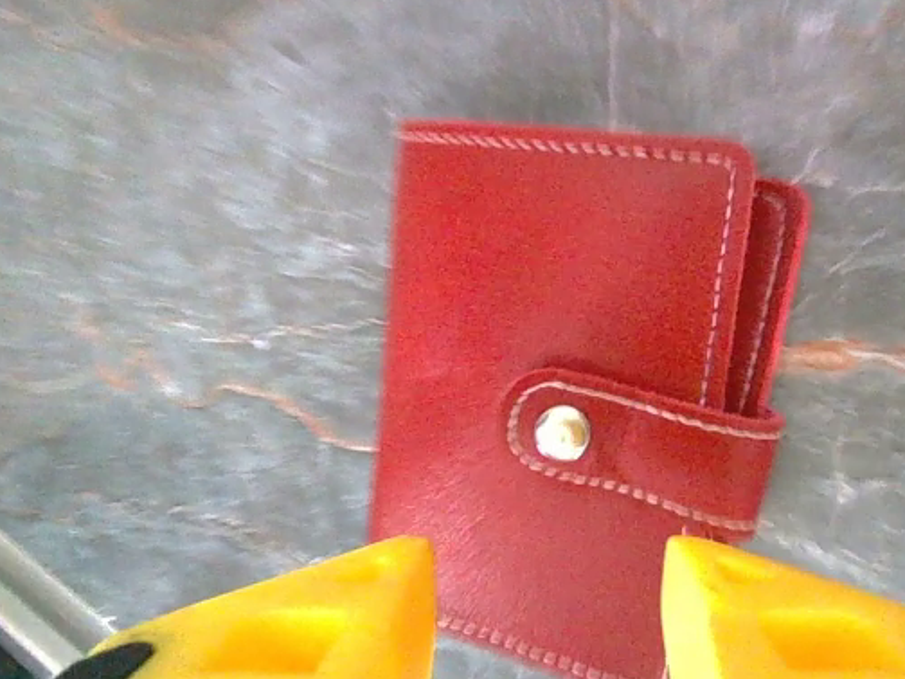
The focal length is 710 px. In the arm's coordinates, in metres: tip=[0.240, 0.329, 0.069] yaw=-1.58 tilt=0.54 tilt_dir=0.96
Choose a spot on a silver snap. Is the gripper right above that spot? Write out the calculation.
Silver snap: at (564, 427)
Where the gripper would land: (638, 478)
Gap right in the image ≈ -0.013 m
Gap up in the image ≈ 0.008 m
Image right, in the arm's axes = (cos(yaw), sin(yaw)) = (cos(-1.58), sin(-1.58)) = (-0.009, -1.000)
Image up, in the arm's axes = (-sin(yaw), cos(yaw)) = (1.000, -0.009)
Move = gap right × image right + gap up × image up = -0.013 × (-0.009, -1.000) + 0.008 × (1.000, -0.009) = (0.008, 0.013) m
Target = tip + move = (0.240, 0.329) + (0.008, 0.013) = (0.248, 0.342) m
Distance to move = √(0.008² + 0.013²) = 0.015 m
Lined up (within 0.02 m)? 0.015 < 0.02, so yes
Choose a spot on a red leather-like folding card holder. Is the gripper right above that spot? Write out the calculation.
Red leather-like folding card holder: at (591, 283)
Where the gripper would land: (638, 478)
Gap right in the image ≈ -0.009 m
Gap up in the image ≈ 0.034 m
Image right, in the arm's axes = (cos(yaw), sin(yaw)) = (cos(-1.58), sin(-1.58)) = (-0.009, -1.000)
Image up, in the arm's axes = (-sin(yaw), cos(yaw)) = (1.000, -0.009)
Move = gap right × image right + gap up × image up = -0.009 × (-0.009, -1.000) + 0.034 × (1.000, -0.009) = (0.034, 0.009) m
Target = tip + move = (0.240, 0.329) + (0.034, 0.009) = (0.274, 0.338) m
Distance to move = √(0.034² + 0.009²) = 0.035 m
Lined up (within 0.02 m)? 0.035 ≥ 0.02, so no
